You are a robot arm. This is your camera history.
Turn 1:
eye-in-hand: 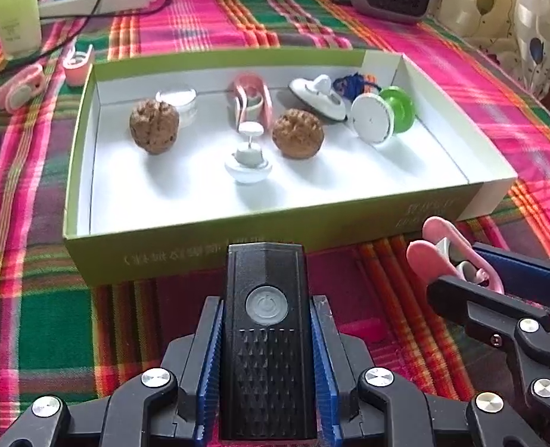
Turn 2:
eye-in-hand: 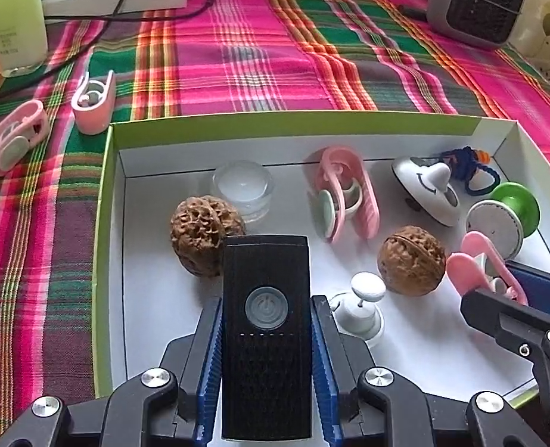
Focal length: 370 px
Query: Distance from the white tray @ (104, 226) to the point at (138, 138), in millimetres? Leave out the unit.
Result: 50
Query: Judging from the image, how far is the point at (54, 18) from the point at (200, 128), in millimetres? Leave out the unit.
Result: 234
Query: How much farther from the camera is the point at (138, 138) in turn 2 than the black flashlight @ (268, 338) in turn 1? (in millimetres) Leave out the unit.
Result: 48
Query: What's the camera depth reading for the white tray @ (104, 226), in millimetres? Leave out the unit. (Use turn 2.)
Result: 120
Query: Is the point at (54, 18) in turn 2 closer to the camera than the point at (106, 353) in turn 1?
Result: nope
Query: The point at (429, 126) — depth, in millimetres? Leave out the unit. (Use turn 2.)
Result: 186
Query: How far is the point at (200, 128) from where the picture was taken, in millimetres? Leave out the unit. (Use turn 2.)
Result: 157
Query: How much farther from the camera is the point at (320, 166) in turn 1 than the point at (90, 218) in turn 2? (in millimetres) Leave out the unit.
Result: 62
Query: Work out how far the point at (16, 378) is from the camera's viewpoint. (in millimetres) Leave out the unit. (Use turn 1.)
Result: 116
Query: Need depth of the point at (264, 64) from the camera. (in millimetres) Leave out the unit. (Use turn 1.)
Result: 243
